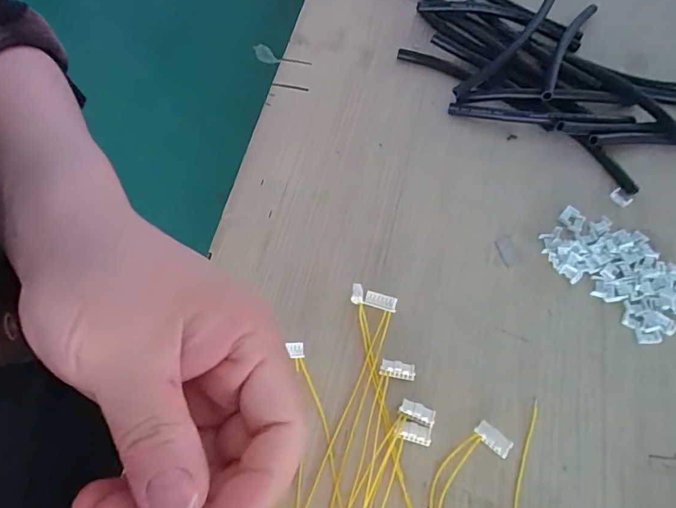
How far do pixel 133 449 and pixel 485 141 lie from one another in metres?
0.303

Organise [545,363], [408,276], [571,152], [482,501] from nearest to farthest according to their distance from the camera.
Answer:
1. [482,501]
2. [545,363]
3. [408,276]
4. [571,152]

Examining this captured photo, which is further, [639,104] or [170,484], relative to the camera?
[639,104]

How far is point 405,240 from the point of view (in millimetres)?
309

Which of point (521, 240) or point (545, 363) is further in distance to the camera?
point (521, 240)

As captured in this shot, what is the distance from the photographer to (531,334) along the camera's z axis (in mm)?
275

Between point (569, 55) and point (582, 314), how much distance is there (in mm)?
218

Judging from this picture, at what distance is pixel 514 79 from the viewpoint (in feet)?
1.153

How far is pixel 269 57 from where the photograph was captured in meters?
1.340

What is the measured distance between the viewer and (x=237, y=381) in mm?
150

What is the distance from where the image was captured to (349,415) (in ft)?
0.850

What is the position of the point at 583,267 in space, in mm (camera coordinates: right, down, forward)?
(157, 9, 292)

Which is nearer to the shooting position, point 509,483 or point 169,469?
point 169,469

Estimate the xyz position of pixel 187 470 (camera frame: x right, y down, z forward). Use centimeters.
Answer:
(-4.2, 6.1, 13.0)

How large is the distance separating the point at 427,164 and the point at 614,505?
9.27 inches

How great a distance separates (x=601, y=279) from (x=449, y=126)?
153mm

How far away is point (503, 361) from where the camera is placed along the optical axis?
0.270m

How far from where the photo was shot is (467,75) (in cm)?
36.2

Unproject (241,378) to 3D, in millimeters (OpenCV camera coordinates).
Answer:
(-31, 40, 149)

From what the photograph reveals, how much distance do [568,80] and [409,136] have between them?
13.0 centimetres

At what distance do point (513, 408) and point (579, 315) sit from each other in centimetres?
7.5

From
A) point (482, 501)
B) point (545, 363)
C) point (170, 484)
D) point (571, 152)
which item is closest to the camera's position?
point (170, 484)

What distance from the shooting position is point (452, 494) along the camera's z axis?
23.9cm
